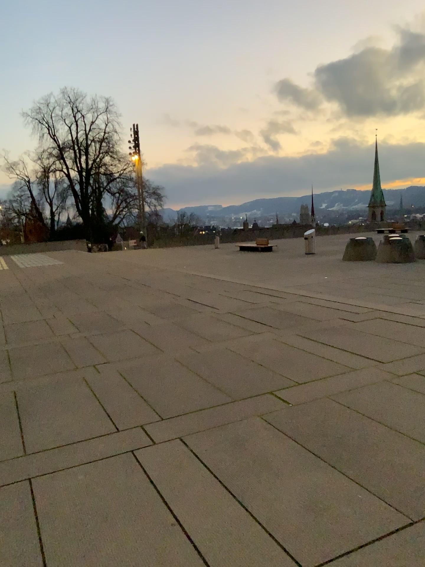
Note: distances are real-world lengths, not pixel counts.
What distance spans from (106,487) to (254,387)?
1993mm

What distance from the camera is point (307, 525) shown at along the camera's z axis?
2635mm

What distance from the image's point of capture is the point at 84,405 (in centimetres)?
454

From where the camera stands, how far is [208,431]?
3.85 meters

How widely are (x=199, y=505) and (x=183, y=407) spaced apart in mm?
1512

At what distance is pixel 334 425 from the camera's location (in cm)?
380

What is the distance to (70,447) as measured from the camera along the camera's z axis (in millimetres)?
3721

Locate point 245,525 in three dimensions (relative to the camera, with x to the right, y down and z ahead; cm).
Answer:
(19, 140, 267)

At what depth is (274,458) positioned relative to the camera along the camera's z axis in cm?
336

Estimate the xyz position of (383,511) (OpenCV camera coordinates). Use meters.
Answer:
(0.99, 1.35, 2.71)

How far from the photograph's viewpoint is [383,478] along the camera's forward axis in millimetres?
3025

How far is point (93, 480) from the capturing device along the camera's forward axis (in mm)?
3221

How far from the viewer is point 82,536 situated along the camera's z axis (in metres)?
2.66

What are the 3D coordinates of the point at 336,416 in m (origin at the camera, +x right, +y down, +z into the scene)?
(1.05, 1.17, 3.96)
